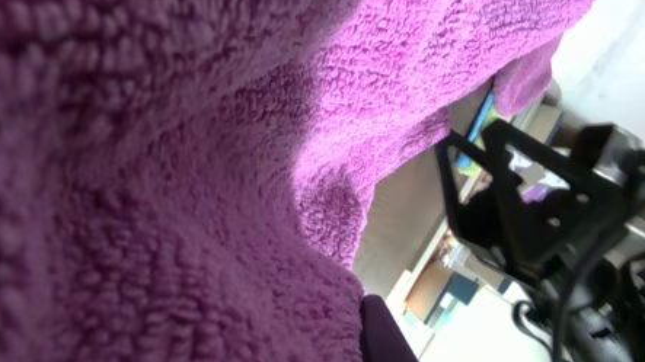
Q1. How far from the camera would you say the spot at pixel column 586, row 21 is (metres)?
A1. 0.876

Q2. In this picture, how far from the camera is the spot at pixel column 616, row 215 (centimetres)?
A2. 26.0

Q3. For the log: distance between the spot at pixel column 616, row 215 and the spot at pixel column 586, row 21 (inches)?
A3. 30.8

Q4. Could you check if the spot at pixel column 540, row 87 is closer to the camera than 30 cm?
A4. No

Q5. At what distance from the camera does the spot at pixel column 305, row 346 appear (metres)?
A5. 0.072

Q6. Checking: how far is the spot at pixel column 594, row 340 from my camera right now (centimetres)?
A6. 29.1

